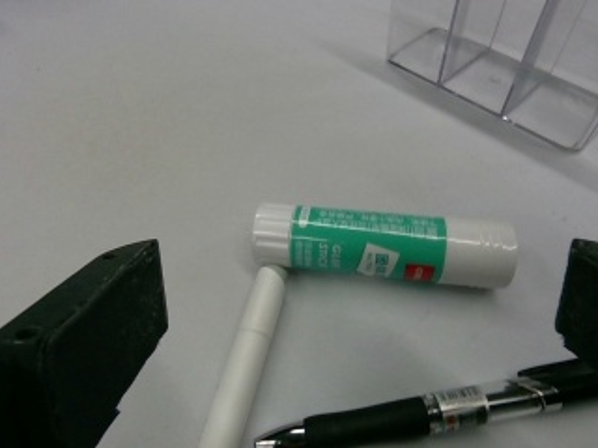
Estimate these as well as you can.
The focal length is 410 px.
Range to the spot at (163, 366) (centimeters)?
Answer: Approximately 14.9 cm.
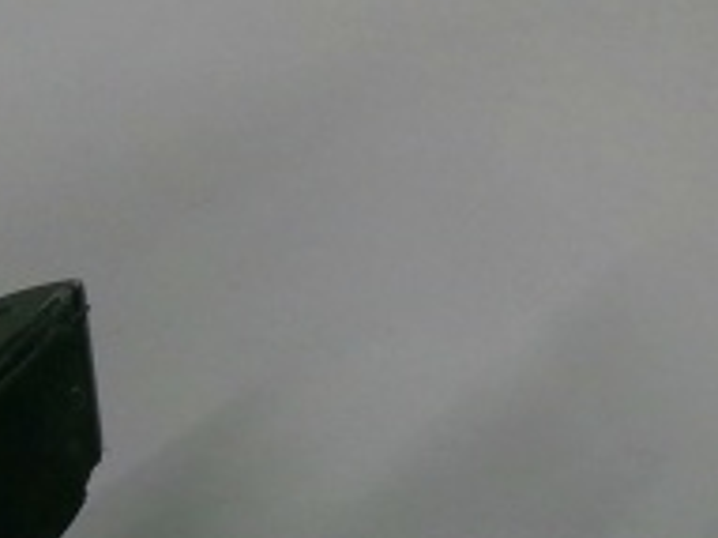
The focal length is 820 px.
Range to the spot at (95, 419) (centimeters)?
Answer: Approximately 8.9 cm.
